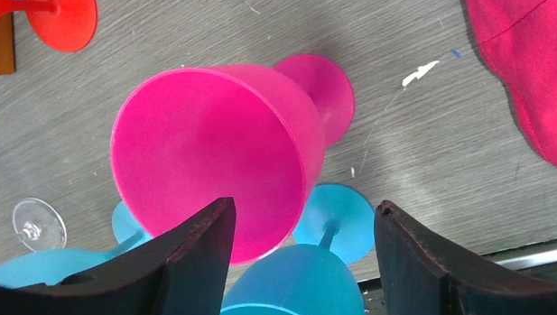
1. Depth estimate for the surface at (227, 4), please. I need it in inches.
12.0
2. Of the two, the surface at (125, 107) and the surface at (70, 215), which one is farther back?
surface at (70, 215)
3. Please report the distance between the lens and the surface at (165, 160). I need it in inches.
7.5
4. Please report the distance between the lens and the surface at (335, 69). I need it in inches.
11.4
5. Tell me how far into the scene the surface at (97, 201) sits, measured from the camera. I need it in inches.
15.9
6. Camera distance of the surface at (516, 221) (inches)?
10.9
